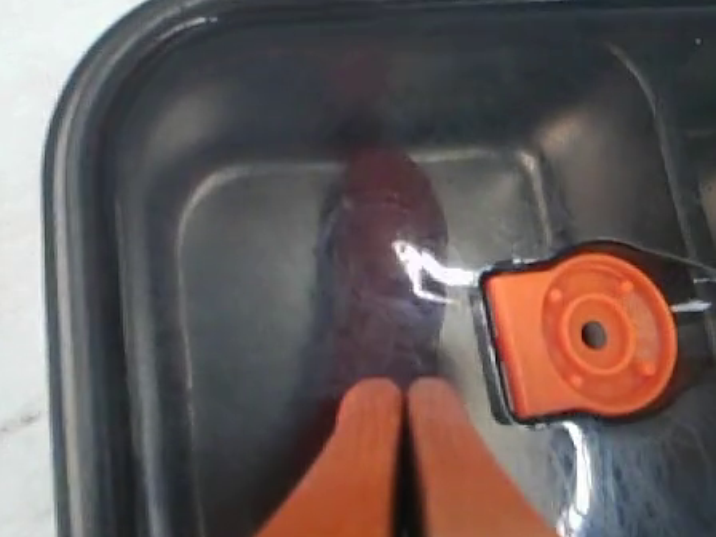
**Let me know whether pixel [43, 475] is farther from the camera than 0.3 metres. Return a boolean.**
false

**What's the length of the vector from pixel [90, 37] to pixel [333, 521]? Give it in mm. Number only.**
146

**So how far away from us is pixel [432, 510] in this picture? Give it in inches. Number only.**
3.3

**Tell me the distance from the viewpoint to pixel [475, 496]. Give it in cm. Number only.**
8.5

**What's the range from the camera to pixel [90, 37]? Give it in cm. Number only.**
18.8

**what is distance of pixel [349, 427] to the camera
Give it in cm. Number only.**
10.1

